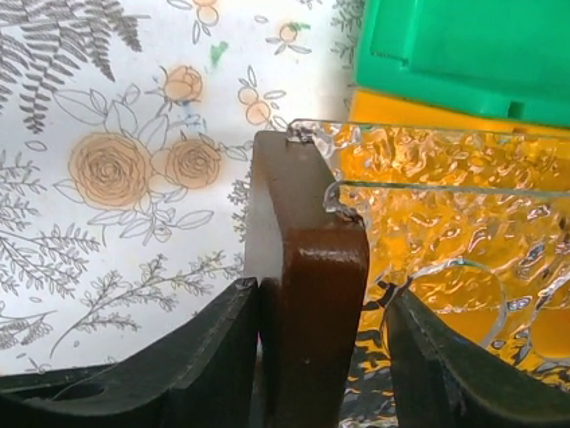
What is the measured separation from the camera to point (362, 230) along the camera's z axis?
112 millimetres

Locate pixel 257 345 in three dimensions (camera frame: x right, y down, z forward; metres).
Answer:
(-0.005, 0.024, 0.097)

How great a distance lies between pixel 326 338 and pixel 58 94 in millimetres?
204

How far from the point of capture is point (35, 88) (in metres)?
0.259

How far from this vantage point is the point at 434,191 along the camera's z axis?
11.9 cm

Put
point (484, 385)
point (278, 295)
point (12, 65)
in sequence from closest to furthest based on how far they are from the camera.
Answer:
1. point (484, 385)
2. point (278, 295)
3. point (12, 65)

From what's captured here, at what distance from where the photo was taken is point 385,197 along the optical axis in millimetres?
118

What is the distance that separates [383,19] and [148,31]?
0.111 metres

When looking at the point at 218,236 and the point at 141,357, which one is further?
the point at 218,236

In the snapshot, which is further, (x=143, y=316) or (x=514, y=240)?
(x=143, y=316)

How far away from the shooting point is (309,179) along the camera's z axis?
0.444 ft

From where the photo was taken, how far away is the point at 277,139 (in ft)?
0.542

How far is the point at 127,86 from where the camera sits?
0.264 m

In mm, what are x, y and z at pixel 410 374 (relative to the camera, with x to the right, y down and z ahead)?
(20, 25, 81)

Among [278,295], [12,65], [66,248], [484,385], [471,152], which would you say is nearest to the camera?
[484,385]

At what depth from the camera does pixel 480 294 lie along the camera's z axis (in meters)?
0.136

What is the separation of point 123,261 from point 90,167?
0.175ft

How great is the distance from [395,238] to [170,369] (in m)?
0.061

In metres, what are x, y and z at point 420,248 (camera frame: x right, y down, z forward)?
(0.033, 0.008, 0.126)

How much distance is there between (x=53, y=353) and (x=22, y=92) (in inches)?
5.64

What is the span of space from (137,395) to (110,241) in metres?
0.227

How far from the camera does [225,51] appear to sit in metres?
0.264
